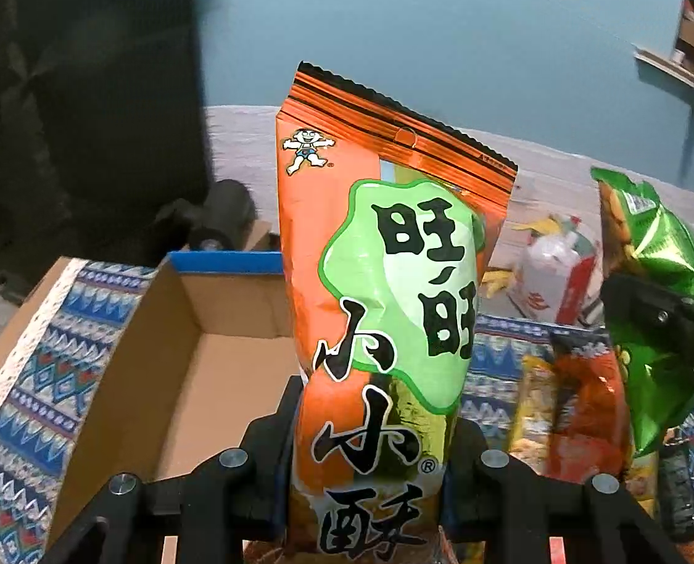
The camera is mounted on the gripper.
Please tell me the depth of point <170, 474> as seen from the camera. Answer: 26.2 centimeters.
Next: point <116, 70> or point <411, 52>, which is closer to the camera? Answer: Point <116, 70>.
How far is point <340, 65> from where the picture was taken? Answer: 71.0 centimeters.
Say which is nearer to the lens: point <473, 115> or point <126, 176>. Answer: Point <126, 176>.
